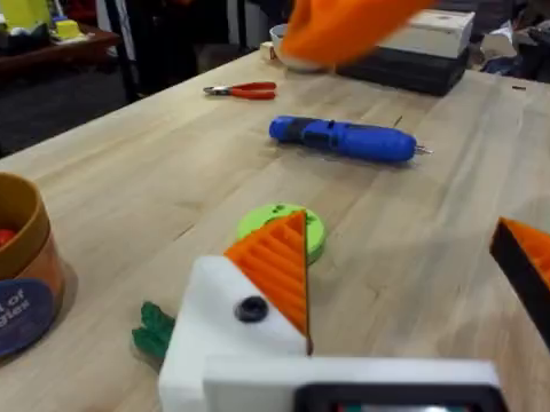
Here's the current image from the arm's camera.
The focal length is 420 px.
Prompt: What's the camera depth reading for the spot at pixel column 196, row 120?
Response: Around 68.4 cm

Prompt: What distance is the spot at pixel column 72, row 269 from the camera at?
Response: Around 41.3 cm

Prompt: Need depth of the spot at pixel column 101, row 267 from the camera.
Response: Around 41.3 cm

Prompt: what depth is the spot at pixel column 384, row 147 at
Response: Around 54.0 cm

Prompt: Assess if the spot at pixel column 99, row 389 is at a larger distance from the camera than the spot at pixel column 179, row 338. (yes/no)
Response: Yes

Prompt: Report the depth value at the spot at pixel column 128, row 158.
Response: Around 58.7 cm

